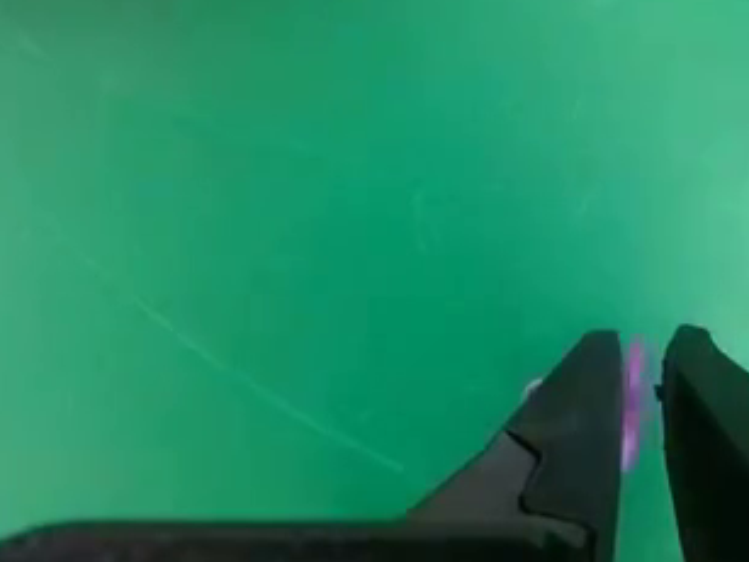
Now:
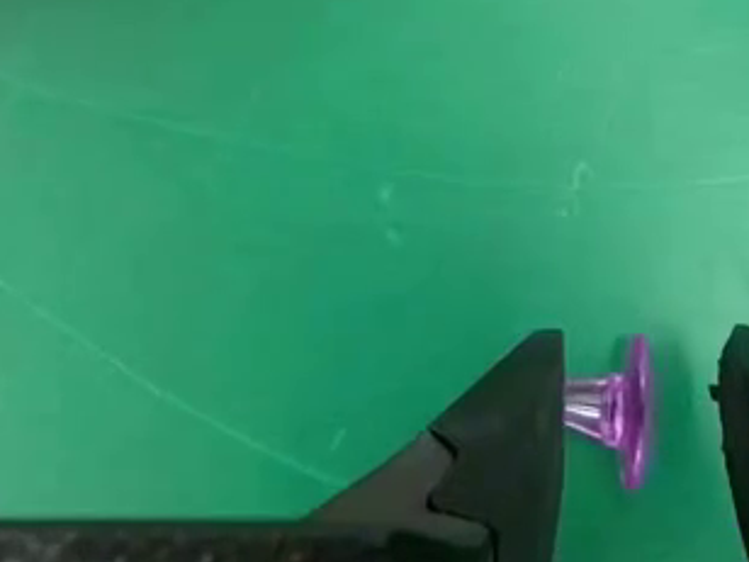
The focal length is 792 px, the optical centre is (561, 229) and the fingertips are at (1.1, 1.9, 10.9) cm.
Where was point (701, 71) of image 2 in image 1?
[709, 105]
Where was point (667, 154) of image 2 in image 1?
[673, 177]
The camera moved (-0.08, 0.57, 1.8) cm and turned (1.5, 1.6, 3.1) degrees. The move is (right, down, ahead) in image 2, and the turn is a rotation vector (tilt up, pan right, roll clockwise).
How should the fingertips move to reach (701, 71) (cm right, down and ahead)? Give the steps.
Same point in image 1: (709, 105)
Lens distortion: small
With the camera's turn undone = (709, 105) rotated by (-1.5, -1.6, -3.1) degrees = (679, 120)
Parallax in y = 120 − 71 = 49 px
Pixels from centre = 120 − 229 = -109 px
Depth = (focal length × move down − pixels from centre × move ahead) ÷ parallax = (792 × 0.57 − (-109) × 1.8) ÷ 49 = (451.44 − (-196.2)) ÷ 49 = 647.64 ÷ 49 = 13.2 cm
Right of the camera = (x − centre x) × depth ÷ focal length = (701 − 561) × 13.2 ÷ 792 = 2.3 cm
Down from the camera = (y − centre y) × depth ÷ focal length = (71 − 229) × 13.2 ÷ 792 = -2.6 cm
From the fingertips = (right, down, depth) − fingertips = (2.3, -2.6, 13.2) − (1.1, 1.9, 10.9) = (1.2, -4.5, 2.3) cm
Between the fingers? no
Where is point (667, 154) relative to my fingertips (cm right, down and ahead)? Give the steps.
Same point in image 1: (673, 177)
Lens distortion: small
With the camera's turn undone = (673, 177) rotated by (-1.5, -1.6, -3.1) degrees = (648, 193)
Parallax in y = 193 − 154 = 39 px
Pixels from centre = 193 − 229 = -36 px
Depth = (focal length × move down − pixels from centre × move ahead) ÷ parallax = (792 × 0.57 − (-36) × 1.8) ÷ 39 = (451.44 − (-64.8)) ÷ 39 = 516.24 ÷ 39 = 13.2 cm
Right of the camera = (x − centre x) × depth ÷ focal length = (667 − 561) × 13.2 ÷ 792 = 1.8 cm
Down from the camera = (y − centre y) × depth ÷ focal length = (154 − 229) × 13.2 ÷ 792 = -1.2 cm
From the fingertips = (right, down, depth) − fingertips = (1.8, -1.2, 13.2) − (1.1, 1.9, 10.9) = (0.7, -3.1, 2.3) cm
Between the fingers? no
